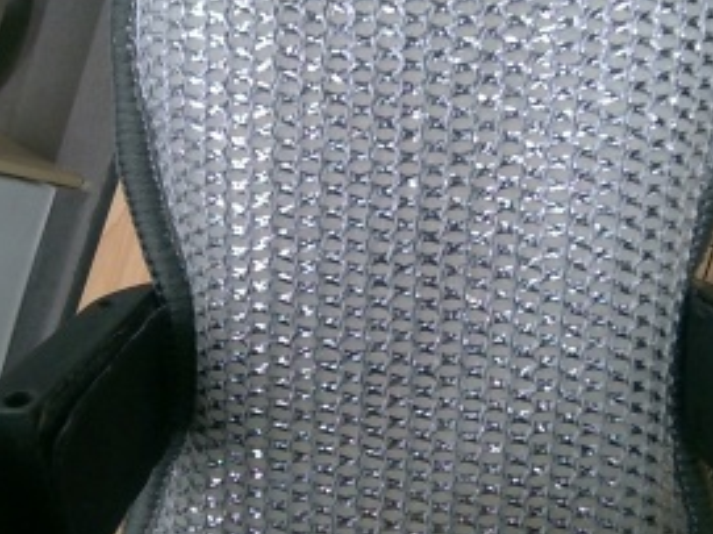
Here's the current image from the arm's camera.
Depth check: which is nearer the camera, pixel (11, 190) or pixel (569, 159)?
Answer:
Pixel (569, 159), by the look of it.
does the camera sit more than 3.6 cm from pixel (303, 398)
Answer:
Yes
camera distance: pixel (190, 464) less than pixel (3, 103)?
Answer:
Yes
